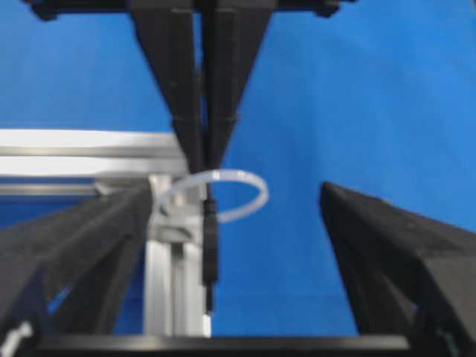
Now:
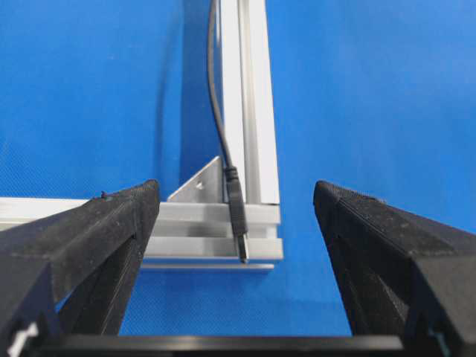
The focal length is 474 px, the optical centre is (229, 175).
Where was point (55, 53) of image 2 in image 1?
out of view
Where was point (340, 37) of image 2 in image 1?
out of view
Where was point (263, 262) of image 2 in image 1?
out of view
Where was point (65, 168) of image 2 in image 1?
out of view
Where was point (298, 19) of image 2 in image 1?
out of view
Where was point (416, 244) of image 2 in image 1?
on the gripper
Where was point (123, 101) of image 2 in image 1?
out of view
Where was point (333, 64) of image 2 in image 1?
out of view
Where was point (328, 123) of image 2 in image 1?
out of view
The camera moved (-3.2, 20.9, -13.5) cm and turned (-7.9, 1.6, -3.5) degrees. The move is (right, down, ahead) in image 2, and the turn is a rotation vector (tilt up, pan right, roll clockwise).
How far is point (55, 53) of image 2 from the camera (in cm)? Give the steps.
Match in image 1: out of view, so can't triangulate
Estimated depth ~ 28.9 cm
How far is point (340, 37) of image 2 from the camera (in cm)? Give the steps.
Match in image 1: out of view, so can't triangulate
Estimated depth ~ 33.7 cm
